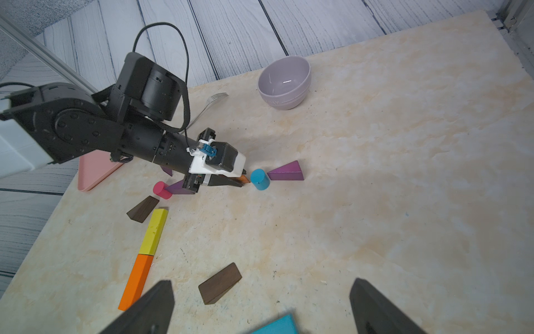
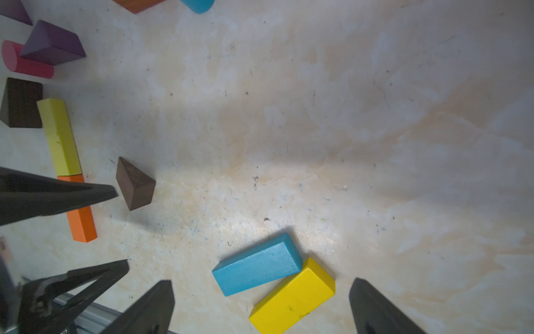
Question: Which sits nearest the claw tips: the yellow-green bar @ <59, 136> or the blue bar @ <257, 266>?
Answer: the blue bar

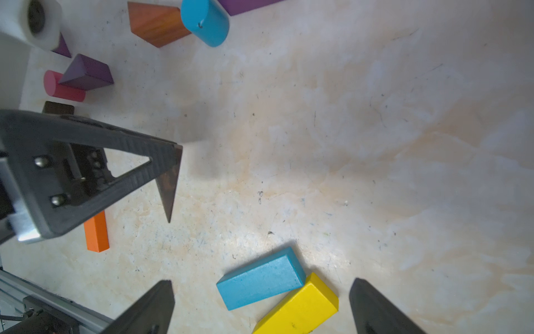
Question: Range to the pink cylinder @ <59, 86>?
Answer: 23.6 cm

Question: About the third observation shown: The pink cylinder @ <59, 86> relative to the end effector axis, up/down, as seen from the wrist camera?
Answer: 7.9 cm up

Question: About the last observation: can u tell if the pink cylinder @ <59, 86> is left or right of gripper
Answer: left

